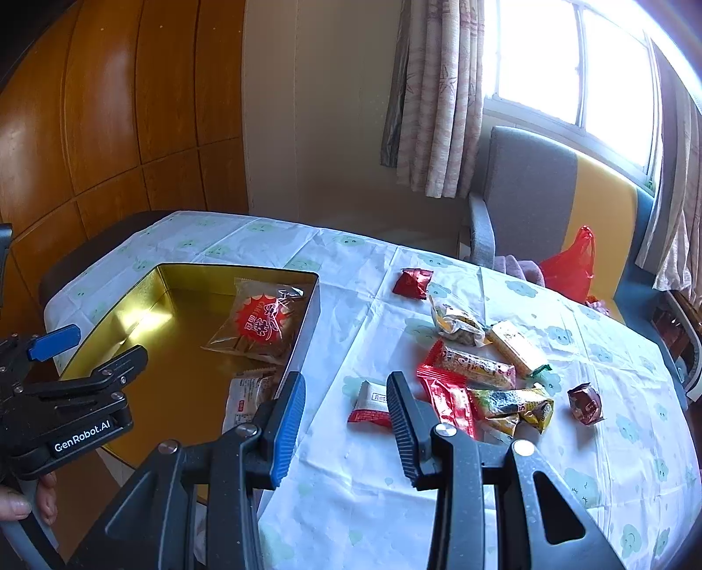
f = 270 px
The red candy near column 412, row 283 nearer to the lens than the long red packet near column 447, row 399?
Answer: no
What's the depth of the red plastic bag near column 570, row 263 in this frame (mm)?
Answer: In this image, the depth of the red plastic bag near column 570, row 263 is roughly 557 millimeters.
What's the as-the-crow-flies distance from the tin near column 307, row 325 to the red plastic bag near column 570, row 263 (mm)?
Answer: The segment joining the tin near column 307, row 325 and the red plastic bag near column 570, row 263 has a length of 747 millimeters.
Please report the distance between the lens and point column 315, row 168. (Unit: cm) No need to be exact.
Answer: From where the picture was taken, point column 315, row 168 is about 142 centimeters away.
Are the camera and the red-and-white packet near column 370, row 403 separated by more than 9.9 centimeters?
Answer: yes
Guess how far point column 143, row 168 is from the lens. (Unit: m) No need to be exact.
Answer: The estimated depth of point column 143, row 168 from the camera is 0.91 meters.
